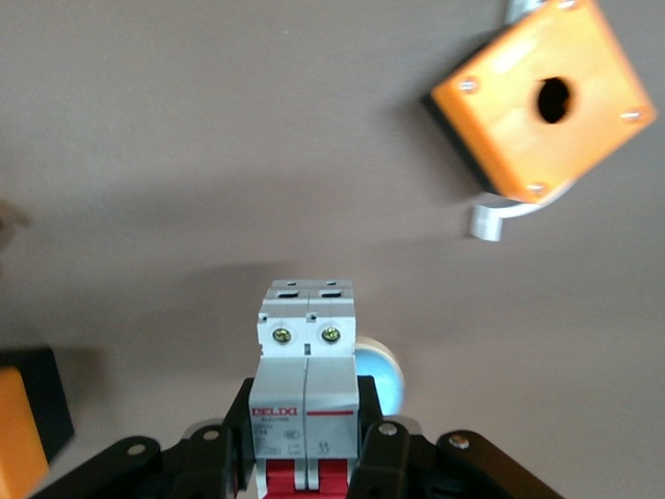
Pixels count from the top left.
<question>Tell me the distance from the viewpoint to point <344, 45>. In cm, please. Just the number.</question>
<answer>23.8</answer>
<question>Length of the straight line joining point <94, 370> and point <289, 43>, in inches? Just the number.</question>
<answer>10.1</answer>
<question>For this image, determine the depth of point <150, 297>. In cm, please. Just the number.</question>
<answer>27.2</answer>
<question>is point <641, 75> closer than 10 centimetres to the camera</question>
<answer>No</answer>
